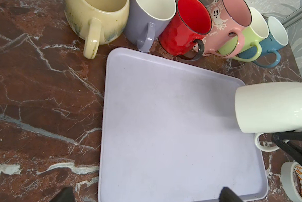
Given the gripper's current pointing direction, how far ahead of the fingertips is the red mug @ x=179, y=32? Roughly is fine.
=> ~30 cm.
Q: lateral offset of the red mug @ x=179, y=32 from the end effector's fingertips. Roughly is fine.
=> Right by 7 cm.
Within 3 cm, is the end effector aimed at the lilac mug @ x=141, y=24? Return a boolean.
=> False
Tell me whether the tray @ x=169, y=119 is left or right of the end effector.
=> Right.
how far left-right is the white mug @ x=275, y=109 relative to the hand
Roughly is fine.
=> Right by 21 cm.
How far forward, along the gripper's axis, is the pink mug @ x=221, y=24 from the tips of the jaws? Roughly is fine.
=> ~32 cm.
